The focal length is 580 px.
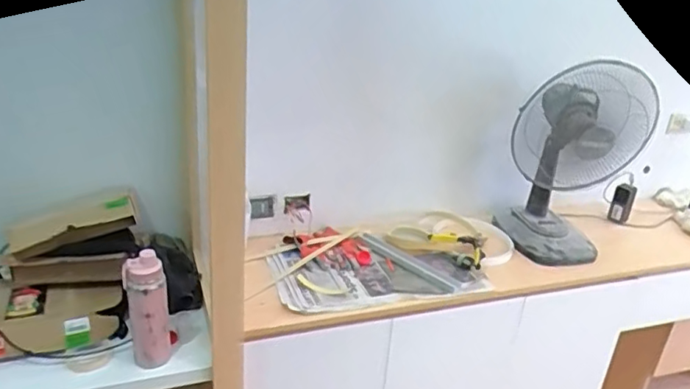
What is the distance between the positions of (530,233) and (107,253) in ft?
4.238

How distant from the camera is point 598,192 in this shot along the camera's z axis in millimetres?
2073

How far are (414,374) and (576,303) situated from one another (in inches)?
21.32

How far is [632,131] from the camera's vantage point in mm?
1800

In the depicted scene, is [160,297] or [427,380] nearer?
[160,297]

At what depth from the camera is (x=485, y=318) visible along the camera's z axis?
1693 millimetres

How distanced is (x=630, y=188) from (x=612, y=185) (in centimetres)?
6.2

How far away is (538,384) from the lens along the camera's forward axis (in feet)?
6.284

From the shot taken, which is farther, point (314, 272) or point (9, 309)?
point (314, 272)

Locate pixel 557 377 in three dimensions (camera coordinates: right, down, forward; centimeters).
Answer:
(70.0, 60.3, 191.5)

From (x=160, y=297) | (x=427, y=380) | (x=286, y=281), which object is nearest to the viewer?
(x=160, y=297)

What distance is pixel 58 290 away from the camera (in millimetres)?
1298

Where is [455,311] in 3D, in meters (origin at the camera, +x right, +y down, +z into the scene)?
(0.309, 0.325, 1.619)

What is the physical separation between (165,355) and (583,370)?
1.350 m

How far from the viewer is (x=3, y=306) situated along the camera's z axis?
126.7 cm

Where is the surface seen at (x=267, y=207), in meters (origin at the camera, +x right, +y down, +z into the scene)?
(-0.237, 0.039, 1.769)

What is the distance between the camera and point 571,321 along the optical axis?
1812 millimetres

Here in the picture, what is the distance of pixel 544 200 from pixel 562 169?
0.127 m

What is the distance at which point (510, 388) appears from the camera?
1920mm

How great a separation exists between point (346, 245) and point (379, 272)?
0.484ft

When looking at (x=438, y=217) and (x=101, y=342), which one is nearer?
(x=101, y=342)

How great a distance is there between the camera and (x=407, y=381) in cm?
179.2

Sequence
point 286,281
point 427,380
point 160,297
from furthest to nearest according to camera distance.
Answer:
point 427,380
point 286,281
point 160,297
